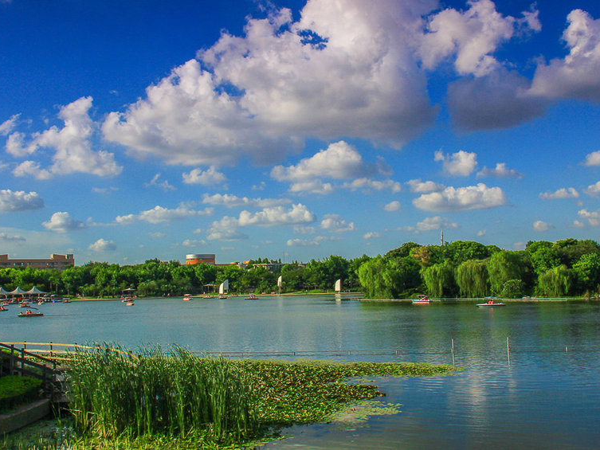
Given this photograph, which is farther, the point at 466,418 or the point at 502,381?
the point at 502,381

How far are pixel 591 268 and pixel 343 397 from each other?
7569 centimetres

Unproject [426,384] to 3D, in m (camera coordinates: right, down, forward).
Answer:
(5.14, 6.49, 21.58)

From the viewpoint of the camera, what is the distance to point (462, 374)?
2367 cm

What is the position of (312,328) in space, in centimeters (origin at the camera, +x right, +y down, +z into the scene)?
(118, 974, 4946)

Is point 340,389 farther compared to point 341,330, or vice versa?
point 341,330

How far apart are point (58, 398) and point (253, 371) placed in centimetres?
869

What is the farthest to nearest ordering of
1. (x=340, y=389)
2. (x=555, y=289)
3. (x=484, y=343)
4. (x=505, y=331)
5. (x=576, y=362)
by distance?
(x=555, y=289) → (x=505, y=331) → (x=484, y=343) → (x=576, y=362) → (x=340, y=389)

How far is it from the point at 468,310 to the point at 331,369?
148 ft

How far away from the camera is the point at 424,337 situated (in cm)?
3908

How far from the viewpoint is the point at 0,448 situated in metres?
12.3

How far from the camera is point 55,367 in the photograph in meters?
19.1

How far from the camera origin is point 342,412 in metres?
17.0

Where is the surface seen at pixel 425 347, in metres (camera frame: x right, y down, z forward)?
(7.86, 7.74, 33.42)

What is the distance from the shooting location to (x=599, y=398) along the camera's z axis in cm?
1909

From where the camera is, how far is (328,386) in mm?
20277

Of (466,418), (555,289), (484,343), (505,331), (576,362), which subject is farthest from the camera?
(555,289)

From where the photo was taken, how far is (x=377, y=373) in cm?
2363

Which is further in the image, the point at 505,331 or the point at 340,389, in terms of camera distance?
the point at 505,331

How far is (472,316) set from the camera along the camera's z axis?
55.6 metres

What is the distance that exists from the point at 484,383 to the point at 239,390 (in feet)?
38.6

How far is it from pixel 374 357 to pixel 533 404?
39.0ft

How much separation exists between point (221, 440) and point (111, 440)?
9.93ft
